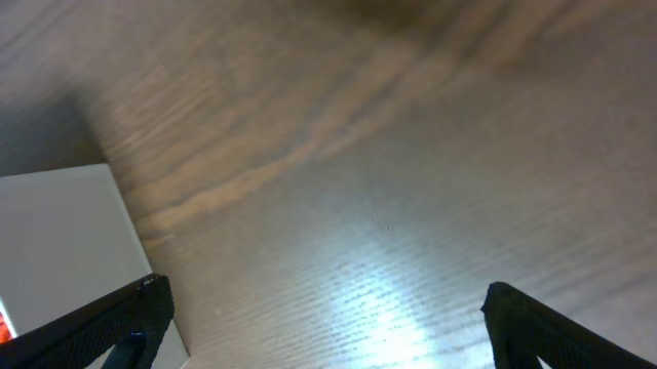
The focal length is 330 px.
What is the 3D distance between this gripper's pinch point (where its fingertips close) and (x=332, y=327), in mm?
175

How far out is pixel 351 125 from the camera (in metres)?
0.224

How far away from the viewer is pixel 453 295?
0.744ft

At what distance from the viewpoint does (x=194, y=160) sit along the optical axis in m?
0.257

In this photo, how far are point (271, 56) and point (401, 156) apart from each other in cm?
11.2

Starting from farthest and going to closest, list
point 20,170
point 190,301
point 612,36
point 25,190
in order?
point 20,170 → point 190,301 → point 25,190 → point 612,36

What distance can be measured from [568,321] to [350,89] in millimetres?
178

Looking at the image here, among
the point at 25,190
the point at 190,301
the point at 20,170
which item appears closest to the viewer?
the point at 25,190

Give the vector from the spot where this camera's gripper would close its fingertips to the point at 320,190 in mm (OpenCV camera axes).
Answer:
(-3, -30, 142)

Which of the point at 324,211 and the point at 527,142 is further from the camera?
the point at 324,211

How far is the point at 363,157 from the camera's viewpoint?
225 mm

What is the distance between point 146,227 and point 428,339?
0.240 metres

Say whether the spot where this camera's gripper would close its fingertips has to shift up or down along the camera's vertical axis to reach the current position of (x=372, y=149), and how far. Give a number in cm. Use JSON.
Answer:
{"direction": "up", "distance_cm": 5.8}

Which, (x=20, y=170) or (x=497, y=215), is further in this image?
(x=20, y=170)

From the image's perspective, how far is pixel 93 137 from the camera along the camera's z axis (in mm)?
276

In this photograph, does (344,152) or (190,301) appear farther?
(190,301)

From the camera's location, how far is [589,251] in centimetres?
20.2

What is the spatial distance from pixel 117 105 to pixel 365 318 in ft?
0.839

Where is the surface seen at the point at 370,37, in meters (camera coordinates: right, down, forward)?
(0.028, -0.093, 0.211)

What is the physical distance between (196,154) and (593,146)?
0.863 ft

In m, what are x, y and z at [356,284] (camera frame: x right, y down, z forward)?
(0.023, 0.074, 0.242)

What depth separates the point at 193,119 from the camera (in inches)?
9.89

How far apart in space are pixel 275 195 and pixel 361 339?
0.126 meters

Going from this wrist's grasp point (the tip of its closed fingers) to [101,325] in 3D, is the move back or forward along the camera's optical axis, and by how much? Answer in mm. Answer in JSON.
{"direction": "back", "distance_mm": 25}

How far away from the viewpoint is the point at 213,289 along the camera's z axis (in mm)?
273

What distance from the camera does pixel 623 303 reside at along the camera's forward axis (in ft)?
0.663

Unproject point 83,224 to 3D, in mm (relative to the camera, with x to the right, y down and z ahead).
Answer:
(-178, 31, 242)
